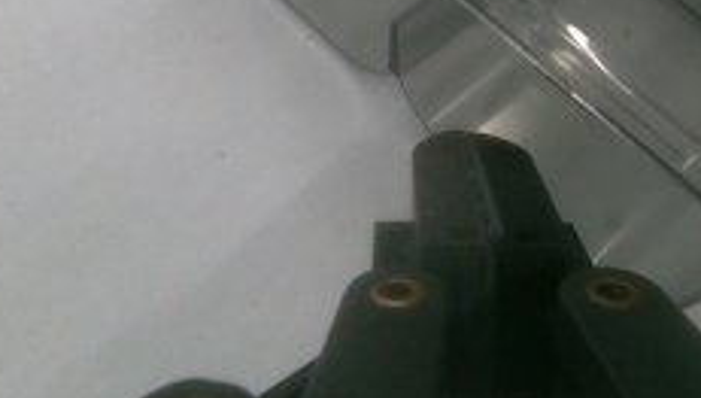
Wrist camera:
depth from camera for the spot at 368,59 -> I'd estimate 12.3 centimeters.
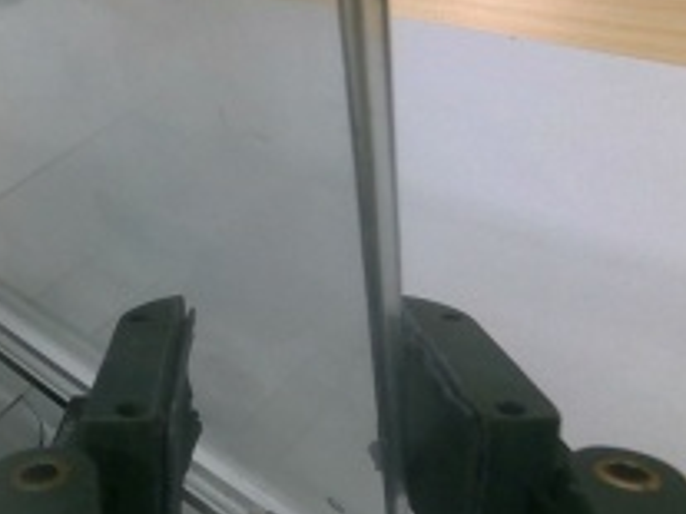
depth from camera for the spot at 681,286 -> I'd estimate 22.2 centimeters.
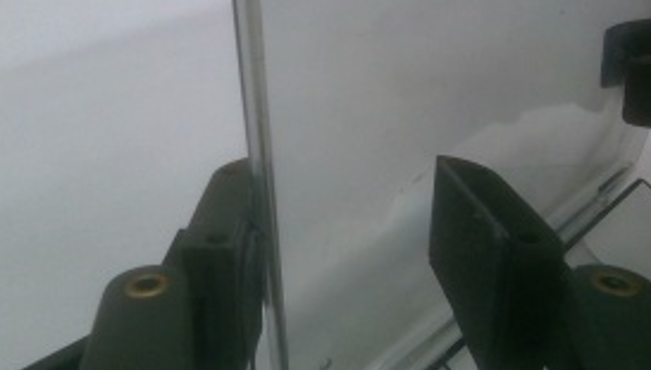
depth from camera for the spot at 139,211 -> I'd estimate 18.6 centimeters.
